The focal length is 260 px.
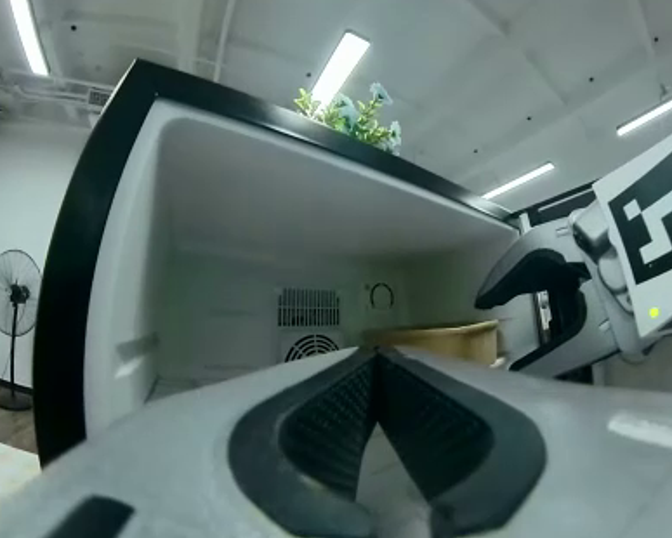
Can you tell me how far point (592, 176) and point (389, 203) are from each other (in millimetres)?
5697

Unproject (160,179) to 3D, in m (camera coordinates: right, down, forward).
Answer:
(-0.096, -0.045, 0.124)

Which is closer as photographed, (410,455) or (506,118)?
(410,455)

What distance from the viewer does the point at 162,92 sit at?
99 millimetres

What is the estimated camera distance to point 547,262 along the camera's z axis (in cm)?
17.0

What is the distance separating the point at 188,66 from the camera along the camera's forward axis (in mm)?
1887

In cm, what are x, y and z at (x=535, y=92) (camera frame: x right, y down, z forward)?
(258.2, -221.4, 232.9)

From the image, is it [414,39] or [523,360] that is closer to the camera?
[523,360]

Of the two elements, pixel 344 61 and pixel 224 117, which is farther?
pixel 344 61

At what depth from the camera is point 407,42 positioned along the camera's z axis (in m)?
1.961

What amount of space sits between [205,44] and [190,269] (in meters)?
2.836

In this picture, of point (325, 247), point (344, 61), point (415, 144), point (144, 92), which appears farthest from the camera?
point (415, 144)

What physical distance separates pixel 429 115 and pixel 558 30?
1.905 meters

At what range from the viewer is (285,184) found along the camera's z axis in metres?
0.168

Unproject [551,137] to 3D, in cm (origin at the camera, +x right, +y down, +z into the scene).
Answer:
(334.4, -193.8, 294.2)

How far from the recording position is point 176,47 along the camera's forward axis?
5.898ft

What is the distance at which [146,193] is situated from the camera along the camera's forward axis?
0.107 metres

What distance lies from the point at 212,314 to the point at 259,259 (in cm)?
8.5

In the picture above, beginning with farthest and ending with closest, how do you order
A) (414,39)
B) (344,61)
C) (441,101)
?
(441,101), (414,39), (344,61)

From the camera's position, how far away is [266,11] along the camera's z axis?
1638 millimetres

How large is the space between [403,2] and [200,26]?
1.840 m

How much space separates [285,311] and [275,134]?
238 millimetres

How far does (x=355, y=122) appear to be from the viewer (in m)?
0.294
